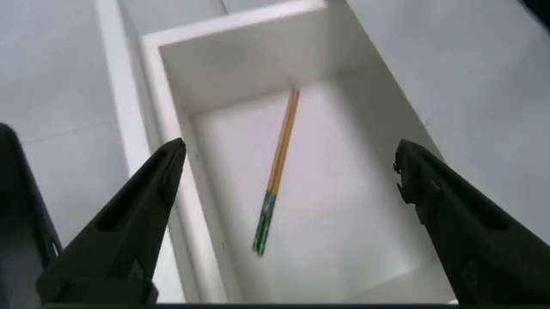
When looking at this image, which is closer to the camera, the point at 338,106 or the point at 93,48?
the point at 338,106

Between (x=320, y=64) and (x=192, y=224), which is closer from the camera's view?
(x=192, y=224)

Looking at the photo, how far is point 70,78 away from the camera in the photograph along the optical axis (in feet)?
2.509

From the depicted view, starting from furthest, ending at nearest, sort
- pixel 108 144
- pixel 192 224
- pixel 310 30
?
pixel 108 144 > pixel 310 30 > pixel 192 224

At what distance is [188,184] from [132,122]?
63 millimetres

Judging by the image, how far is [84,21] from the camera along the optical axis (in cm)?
82.5

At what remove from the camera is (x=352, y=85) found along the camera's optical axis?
361 millimetres

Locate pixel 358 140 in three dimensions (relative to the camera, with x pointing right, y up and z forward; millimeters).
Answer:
(105, 17, 339)

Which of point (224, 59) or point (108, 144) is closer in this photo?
point (224, 59)

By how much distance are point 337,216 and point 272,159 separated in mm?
104

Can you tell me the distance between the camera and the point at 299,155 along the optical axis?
1.129 ft

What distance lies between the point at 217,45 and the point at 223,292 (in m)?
0.226

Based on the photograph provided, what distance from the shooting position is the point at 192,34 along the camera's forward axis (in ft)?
0.873

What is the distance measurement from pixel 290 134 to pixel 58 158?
25.53 inches

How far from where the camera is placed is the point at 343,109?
0.352 metres

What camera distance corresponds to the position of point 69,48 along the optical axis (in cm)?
79.7

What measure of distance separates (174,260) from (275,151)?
8.01 inches

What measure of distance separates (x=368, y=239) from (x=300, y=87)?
0.201m

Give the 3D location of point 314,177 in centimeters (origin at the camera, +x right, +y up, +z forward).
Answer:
(5.1, -2.7, 33.4)

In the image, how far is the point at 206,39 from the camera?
27.2 centimetres

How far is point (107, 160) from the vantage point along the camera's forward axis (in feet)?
2.245

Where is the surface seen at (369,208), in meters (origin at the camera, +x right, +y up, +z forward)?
(0.110, -0.061, 0.316)

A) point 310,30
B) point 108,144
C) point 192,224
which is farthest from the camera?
point 108,144
